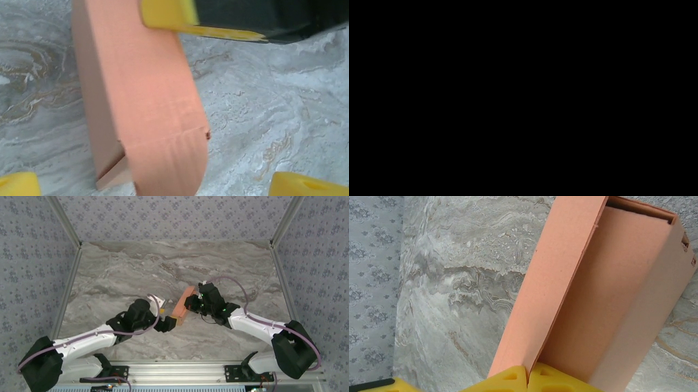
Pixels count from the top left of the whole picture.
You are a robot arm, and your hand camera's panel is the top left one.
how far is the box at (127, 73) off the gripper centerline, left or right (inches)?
The lateral shift required before the jaws line up with the box at (127, 73) is 0.5in to the left.
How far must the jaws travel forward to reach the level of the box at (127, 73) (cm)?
The axial distance from the jaws to the box at (127, 73) is 5.1cm.
